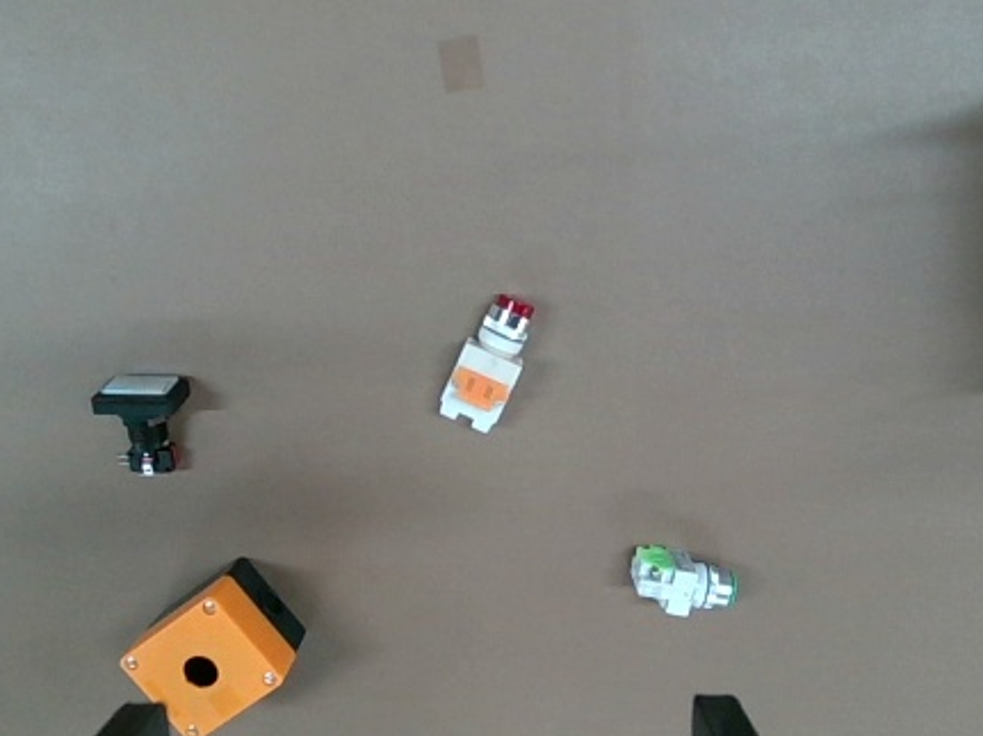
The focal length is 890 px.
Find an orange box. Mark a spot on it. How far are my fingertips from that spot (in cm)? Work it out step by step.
Where the fingertips would meet: pixel (437, 719), depth ≈ 16.4 cm
Orange box: pixel (208, 650), depth ≈ 52.5 cm
Forward = object depth − fingertip depth = 52.5 − 16.4 = 36.1 cm
Right of the fingertips ≈ -15.9 cm
Down from the fingertips ≈ 9.6 cm
Total distance = √(forward² + right² + down²) = √(36.1² + (-15.9)² + 9.6²) = 40.6 cm
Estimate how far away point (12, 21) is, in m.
0.519
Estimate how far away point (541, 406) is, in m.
0.564
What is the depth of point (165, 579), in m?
0.597
